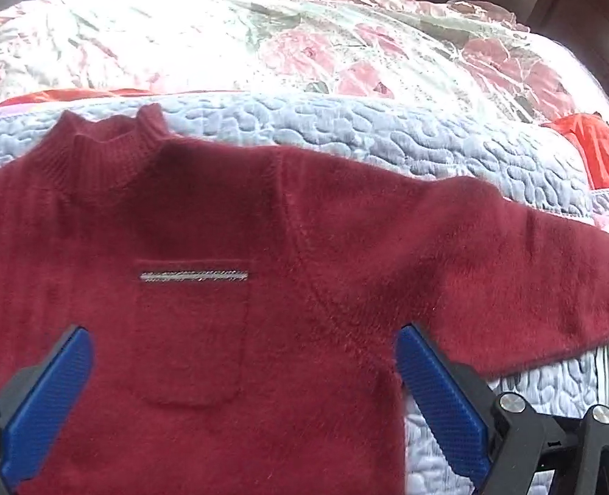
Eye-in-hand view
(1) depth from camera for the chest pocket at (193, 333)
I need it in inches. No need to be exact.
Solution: The chest pocket at (193, 333) lies at roughly 10 inches from the camera.
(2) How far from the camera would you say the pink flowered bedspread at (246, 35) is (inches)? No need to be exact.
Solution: From the viewpoint of this photo, the pink flowered bedspread at (246, 35) is 32 inches away.
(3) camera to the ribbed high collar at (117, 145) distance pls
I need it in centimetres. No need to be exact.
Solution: The ribbed high collar at (117, 145) lies at roughly 29 centimetres from the camera.
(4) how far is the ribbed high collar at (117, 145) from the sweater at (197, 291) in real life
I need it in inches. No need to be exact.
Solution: distance from the sweater at (197, 291) to the ribbed high collar at (117, 145) is roughly 6 inches
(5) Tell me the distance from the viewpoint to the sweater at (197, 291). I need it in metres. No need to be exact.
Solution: From the viewpoint of this photo, the sweater at (197, 291) is 0.28 metres away.
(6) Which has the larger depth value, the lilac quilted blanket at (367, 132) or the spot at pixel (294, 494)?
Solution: Checking the lilac quilted blanket at (367, 132) against the spot at pixel (294, 494), the farther from the camera turns out to be the lilac quilted blanket at (367, 132).
